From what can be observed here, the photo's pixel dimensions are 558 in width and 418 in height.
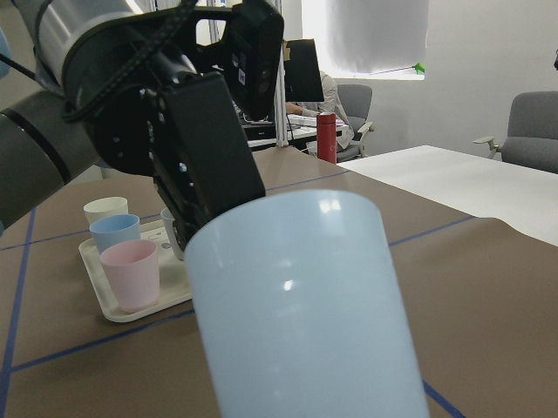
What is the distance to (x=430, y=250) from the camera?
681 mm

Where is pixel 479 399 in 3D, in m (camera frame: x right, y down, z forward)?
(0.196, 0.188, 0.394)

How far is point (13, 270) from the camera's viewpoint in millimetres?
709

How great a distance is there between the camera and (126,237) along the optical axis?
0.647 metres

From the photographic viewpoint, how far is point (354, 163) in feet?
5.186

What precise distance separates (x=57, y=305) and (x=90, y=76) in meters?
0.475

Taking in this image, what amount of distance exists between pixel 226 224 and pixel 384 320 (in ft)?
0.210

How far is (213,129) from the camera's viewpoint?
186 mm

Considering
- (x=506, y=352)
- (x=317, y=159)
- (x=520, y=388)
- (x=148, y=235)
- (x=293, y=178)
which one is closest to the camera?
(x=520, y=388)

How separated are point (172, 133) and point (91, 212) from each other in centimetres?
62.3

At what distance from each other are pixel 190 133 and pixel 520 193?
1228mm

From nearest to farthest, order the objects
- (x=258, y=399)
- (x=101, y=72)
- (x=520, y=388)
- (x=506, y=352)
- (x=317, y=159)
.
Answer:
(x=258, y=399)
(x=101, y=72)
(x=520, y=388)
(x=506, y=352)
(x=317, y=159)

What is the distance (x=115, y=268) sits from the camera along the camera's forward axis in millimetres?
523

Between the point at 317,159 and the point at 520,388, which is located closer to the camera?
the point at 520,388

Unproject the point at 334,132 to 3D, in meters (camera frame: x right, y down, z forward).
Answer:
(0.181, -0.250, 1.346)

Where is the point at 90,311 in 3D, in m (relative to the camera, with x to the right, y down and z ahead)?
(-0.272, 0.149, 0.577)

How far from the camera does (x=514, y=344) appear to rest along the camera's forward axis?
0.461 meters

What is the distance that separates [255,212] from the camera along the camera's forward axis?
0.457 ft

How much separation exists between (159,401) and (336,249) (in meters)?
0.366

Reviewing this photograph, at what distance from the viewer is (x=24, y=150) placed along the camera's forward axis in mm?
300

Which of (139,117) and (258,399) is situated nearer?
(258,399)

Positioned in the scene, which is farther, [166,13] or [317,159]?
[317,159]

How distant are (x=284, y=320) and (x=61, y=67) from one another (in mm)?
230
